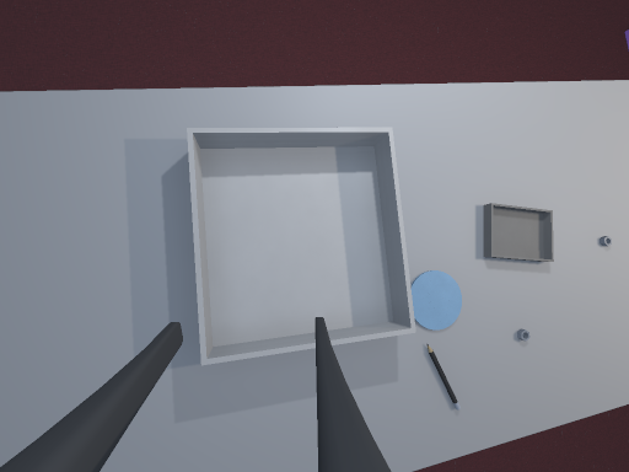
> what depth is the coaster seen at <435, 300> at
About 47 centimeters from the camera.
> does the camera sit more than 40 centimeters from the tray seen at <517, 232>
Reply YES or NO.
YES
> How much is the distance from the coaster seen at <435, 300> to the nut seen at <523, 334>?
Around 17 centimeters.
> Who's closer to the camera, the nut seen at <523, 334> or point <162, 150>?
Point <162, 150> is closer to the camera.
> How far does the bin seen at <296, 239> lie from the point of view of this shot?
Approximately 43 centimeters.
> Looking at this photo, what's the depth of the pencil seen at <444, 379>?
It's about 45 centimeters away.
